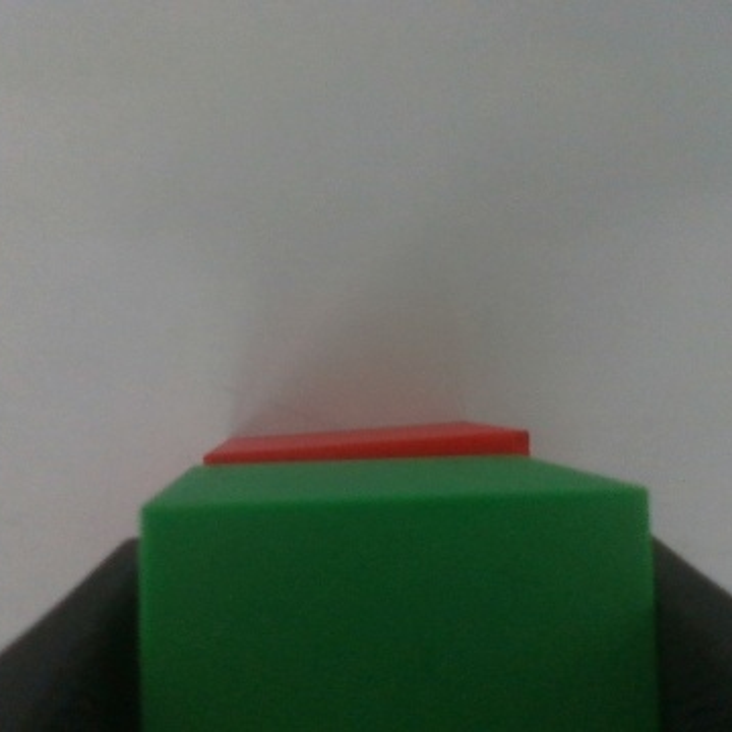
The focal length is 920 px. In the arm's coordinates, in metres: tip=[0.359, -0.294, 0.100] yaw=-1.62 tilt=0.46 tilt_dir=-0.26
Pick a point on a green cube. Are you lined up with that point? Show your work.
Green cube: at (397, 608)
Spot straight below the gripper: (398, 591)
Gap right in the picture ≈ -0.003 m
Gap up in the picture ≈ 0.003 m
Picture right, in the arm's axes = (cos(yaw), sin(yaw)) = (cos(-1.62), sin(-1.62)) = (-0.049, -0.999)
Picture up, in the arm's axes = (-sin(yaw), cos(yaw)) = (0.999, -0.049)
Move = gap right × picture right + gap up × picture up = -0.003 × (-0.049, -0.999) + 0.003 × (0.999, -0.049) = (0.003, 0.003) m
Goal = tip + move = (0.359, -0.294) + (0.003, 0.003) = (0.362, -0.291) m
Distance to move = √(0.003² + 0.003²) = 0.004 m
Lined up (within 0.02 m)? 0.004 < 0.02, so yes
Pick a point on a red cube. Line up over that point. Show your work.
Red cube: at (371, 442)
Spot straight below the gripper: (398, 591)
Gap right in the picture ≈ 0.003 m
Gap up in the picture ≈ 0.019 m
Picture right, in the arm's axes = (cos(yaw), sin(yaw)) = (cos(-1.62), sin(-1.62)) = (-0.049, -0.999)
Picture up, in the arm's axes = (-sin(yaw), cos(yaw)) = (0.999, -0.049)
Move = gap right × picture right + gap up × picture up = 0.003 × (-0.049, -0.999) + 0.019 × (0.999, -0.049) = (0.019, -0.004) m
Goal = tip + move = (0.359, -0.294) + (0.019, -0.004) = (0.378, -0.298) m
Distance to move = √(0.019² + (-0.004)²) = 0.019 m
Lined up already (within 0.02 m)? 0.019 < 0.02, so yes
